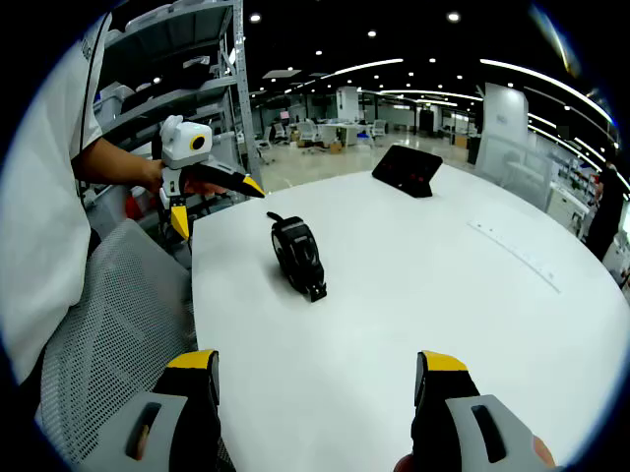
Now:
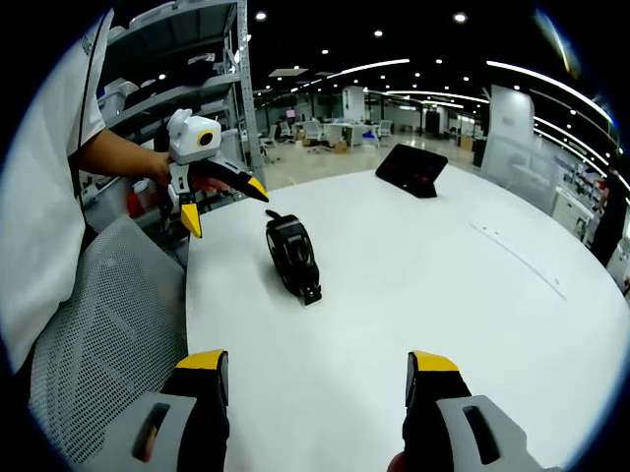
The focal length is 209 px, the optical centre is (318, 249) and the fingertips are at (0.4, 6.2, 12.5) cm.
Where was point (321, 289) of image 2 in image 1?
[326, 287]
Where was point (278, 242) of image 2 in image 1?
[284, 243]
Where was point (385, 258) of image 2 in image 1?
[385, 257]
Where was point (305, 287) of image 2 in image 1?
[311, 285]
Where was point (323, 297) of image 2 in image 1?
[327, 295]
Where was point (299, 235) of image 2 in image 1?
[305, 236]
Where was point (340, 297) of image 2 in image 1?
[343, 297]
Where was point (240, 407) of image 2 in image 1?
[236, 406]
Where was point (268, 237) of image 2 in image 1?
[273, 238]
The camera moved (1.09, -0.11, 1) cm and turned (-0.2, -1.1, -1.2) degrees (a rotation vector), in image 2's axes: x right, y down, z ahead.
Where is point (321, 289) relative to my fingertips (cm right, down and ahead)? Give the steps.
Match in image 1: (326, 287)
Lens distortion: small
With the camera's turn undone = (326, 287) rotated by (0.2, 1.1, 1.2) degrees = (329, 286)
Disparity in x = 329 − 321 = 8 px, too small to triangulate
Depth by eye ≈ 25.9 cm
Right of the camera = (x − centre x) × depth ÷ focal length = (321 − 318) × 25.9 ÷ 209 = 0.4 cm
Down from the camera = (y − centre y) × depth ÷ focal length = (289 − 249) × 25.9 ÷ 209 = 5.0 cm
From the fingertips = (right, down, depth) − fingertips = (0.4, 5.0, 25.9) − (0.4, 6.2, 12.5) = (0.0, -1.2, 13.4) cm
Between the fingers? no
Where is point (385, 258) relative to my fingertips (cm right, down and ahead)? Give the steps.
Match in image 1: (385, 257)
Lens distortion: small
With the camera's turn undone = (385, 257) rotated by (0.2, 1.1, 1.2) degrees = (389, 258)
Disparity in x = 389 − 385 = 4 px, too small to triangulate
Depth by eye ≈ 31.3 cm
Right of the camera ≈ 10.5 cm
Down from the camera ≈ 1.3 cm
From the fingertips = (right, down, depth) − fingertips = (10.5, 1.3, 31.3) − (0.4, 6.2, 12.5) = (10.1, -4.9, 18.8) cm
Between the fingers? no
